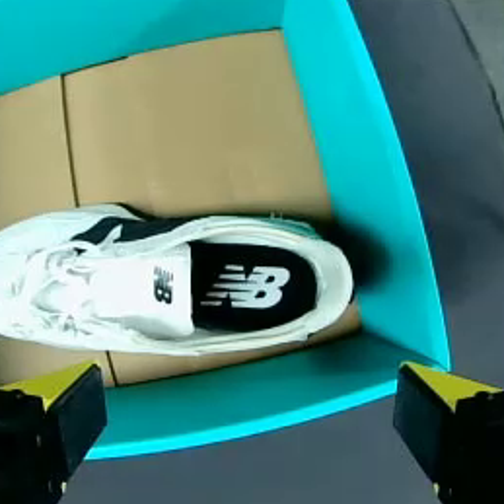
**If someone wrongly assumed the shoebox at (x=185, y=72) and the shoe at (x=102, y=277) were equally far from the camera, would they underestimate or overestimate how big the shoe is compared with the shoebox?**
overestimate

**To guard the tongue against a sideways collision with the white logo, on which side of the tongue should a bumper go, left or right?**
right

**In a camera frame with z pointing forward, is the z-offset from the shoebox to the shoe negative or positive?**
negative

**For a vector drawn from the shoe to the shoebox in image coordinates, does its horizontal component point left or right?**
right

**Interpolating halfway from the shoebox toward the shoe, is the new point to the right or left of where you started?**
left

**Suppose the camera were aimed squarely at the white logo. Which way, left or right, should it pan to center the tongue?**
left

